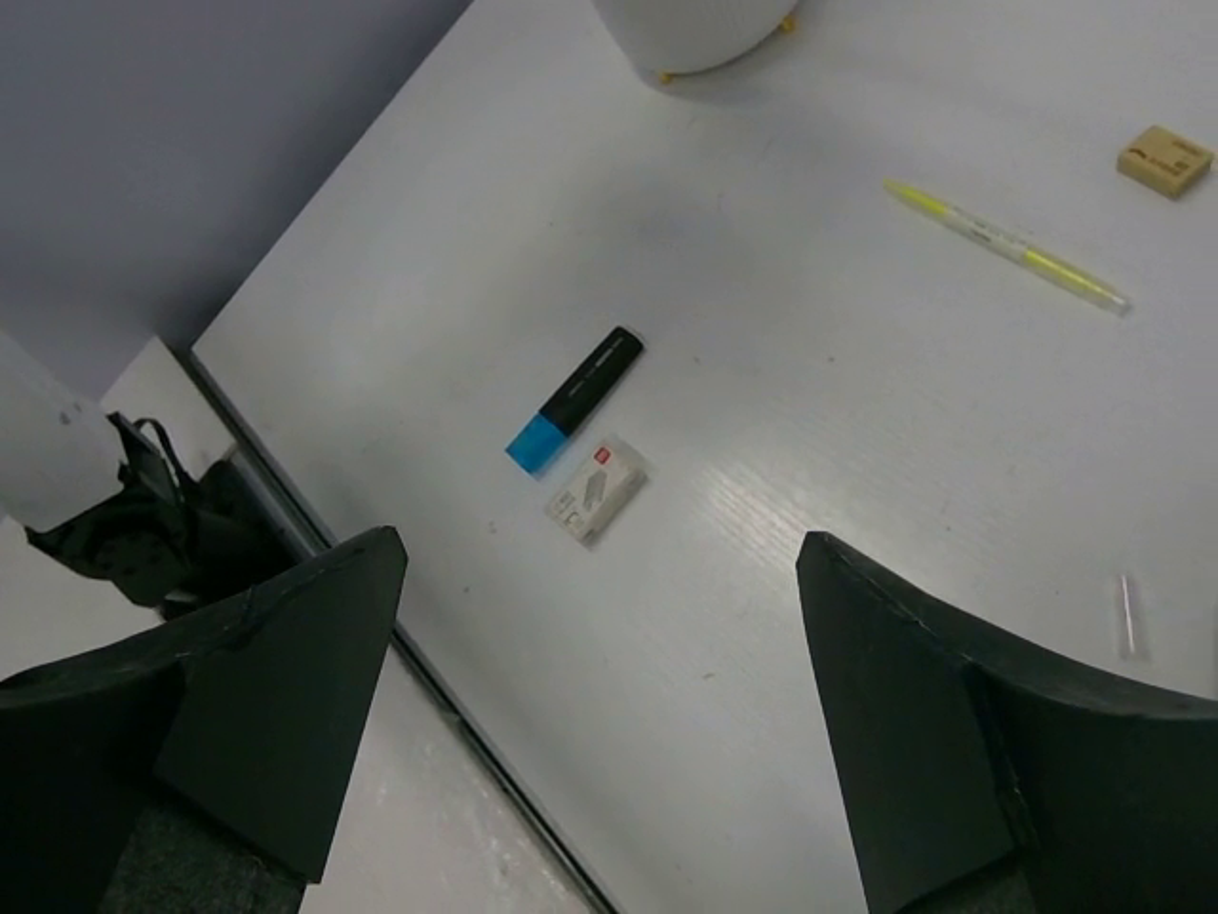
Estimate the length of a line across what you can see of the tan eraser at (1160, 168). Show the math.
Actual size ≈ 2.7 cm
Opposite edges: (1151, 188), (1178, 135)
Size in the image = sqrt((1178 - 1151)^2 + (188 - 135)^2) = 59 px
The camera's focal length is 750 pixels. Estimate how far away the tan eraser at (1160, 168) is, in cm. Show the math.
Depth = focal length * actual size / size in the image = 750 * 2.7 / 59 = 34.3 cm
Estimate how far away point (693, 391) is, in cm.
43.4
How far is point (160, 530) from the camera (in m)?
0.428
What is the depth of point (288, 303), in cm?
63.0
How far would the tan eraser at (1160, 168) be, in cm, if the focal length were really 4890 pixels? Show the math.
Depth = focal length * actual size / size in the image = 4890 * 2.7 / 59 = 223.8 cm
